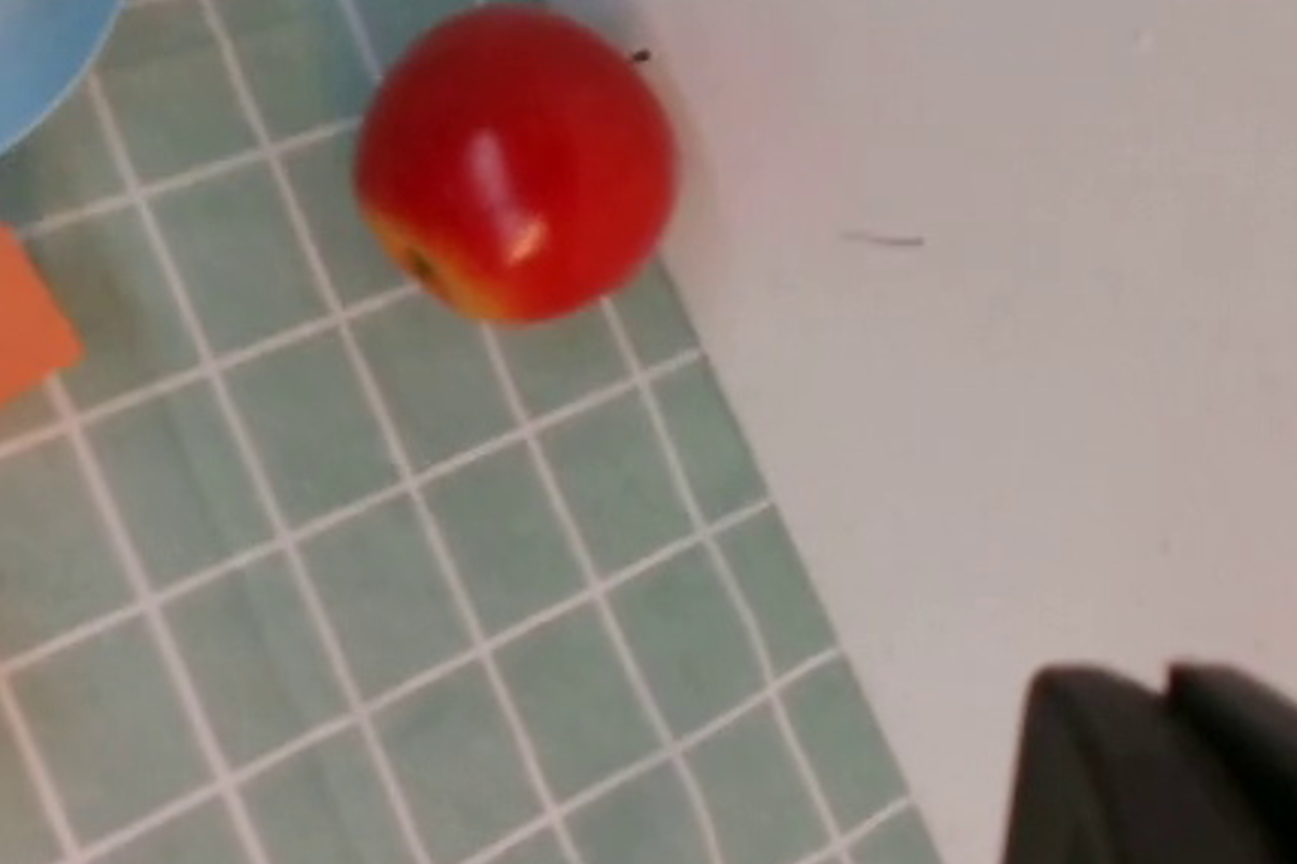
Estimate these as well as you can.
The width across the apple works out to 8 cm.
